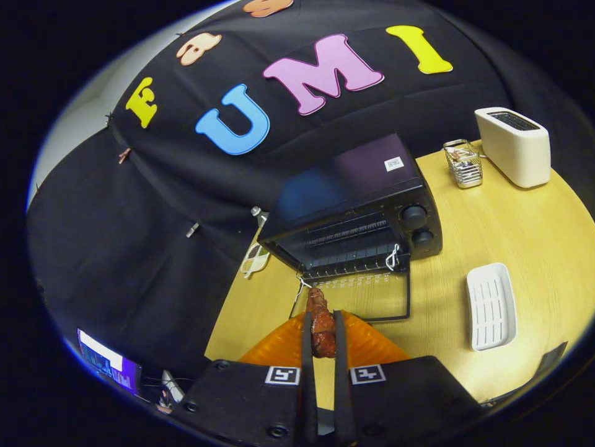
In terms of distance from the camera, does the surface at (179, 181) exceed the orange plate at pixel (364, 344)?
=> yes
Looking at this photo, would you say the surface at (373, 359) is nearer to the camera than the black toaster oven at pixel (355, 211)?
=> yes
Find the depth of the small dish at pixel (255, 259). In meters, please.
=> 0.738 meters
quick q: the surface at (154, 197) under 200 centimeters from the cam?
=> yes
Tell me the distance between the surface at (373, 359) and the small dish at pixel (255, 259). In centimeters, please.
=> 70.5 centimeters
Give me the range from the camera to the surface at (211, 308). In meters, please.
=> 0.993 meters
